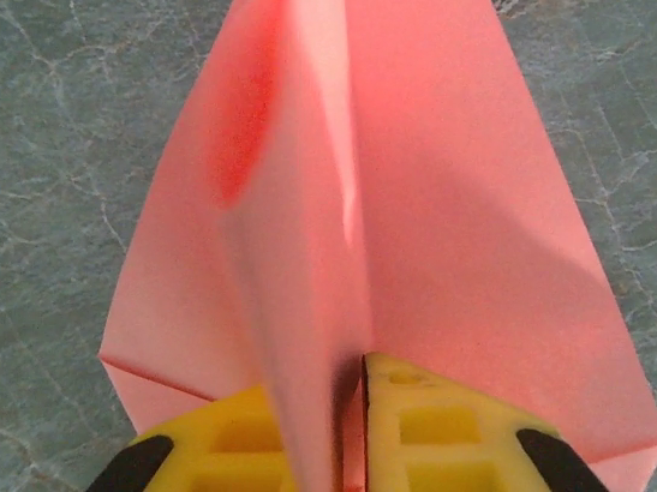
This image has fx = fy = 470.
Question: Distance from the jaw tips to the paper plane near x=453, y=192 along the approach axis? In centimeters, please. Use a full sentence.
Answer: Counting only the direction the gripper points, the paper plane near x=453, y=192 is ahead of the jaw tips by 2.2 cm.

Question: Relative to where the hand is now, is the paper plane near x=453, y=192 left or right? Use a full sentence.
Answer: The side of the gripper that the paper plane near x=453, y=192 is on is the right.

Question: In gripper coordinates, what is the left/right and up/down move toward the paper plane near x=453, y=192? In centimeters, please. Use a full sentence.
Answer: Aligning the claw with the paper plane near x=453, y=192 in the gripper frame takes 2.0 cm to the right and 3.1 cm up.

